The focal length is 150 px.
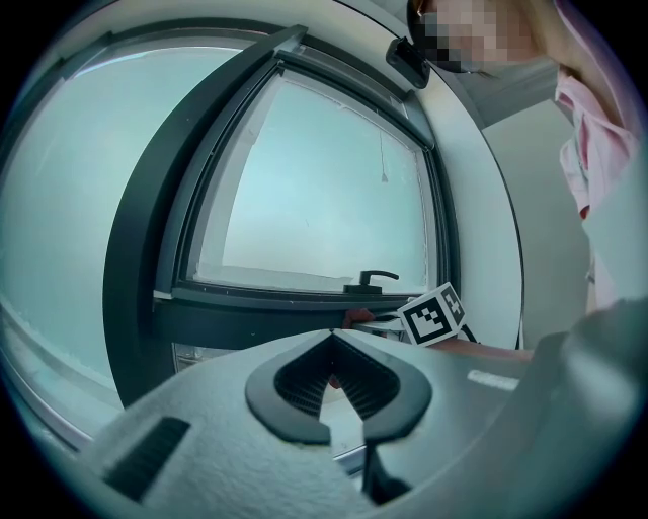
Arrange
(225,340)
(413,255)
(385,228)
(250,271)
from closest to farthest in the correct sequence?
(225,340) < (250,271) < (385,228) < (413,255)

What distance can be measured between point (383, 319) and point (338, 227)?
25.3 centimetres

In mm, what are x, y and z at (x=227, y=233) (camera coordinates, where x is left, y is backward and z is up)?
(211, -286, 49)

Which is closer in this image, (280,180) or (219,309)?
(219,309)

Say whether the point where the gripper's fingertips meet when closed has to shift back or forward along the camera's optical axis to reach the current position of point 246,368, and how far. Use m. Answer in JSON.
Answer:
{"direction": "back", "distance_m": 0.049}

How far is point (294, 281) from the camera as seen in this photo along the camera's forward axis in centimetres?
33.9

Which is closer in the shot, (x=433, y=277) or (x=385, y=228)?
(x=385, y=228)

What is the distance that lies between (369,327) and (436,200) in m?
0.66

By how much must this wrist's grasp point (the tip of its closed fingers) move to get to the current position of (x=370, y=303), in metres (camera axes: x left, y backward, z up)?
(-0.089, -0.225, -0.053)

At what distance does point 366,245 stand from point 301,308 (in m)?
0.28

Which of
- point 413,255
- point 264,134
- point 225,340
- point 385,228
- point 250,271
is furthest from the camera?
point 413,255

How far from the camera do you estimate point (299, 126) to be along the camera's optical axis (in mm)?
387

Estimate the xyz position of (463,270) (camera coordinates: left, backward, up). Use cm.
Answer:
(-57.9, -52.8, -5.6)

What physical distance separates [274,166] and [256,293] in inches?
12.15

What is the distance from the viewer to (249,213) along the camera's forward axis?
0.31 meters

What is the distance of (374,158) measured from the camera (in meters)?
0.51

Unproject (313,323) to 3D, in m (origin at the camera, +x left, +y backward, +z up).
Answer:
(0.027, -0.277, -0.127)

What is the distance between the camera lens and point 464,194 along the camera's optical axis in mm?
541

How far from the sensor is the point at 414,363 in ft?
0.20

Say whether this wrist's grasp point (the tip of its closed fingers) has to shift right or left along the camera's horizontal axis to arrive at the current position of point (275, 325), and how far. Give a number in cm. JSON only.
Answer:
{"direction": "left", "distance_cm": 9.8}

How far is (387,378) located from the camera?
0.06 metres

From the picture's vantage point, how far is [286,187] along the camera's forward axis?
353 mm

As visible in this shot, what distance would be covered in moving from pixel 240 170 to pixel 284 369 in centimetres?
39.9

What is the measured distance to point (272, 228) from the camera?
331 mm

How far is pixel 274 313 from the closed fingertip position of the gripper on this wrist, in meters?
0.18

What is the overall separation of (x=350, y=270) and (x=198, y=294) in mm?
339
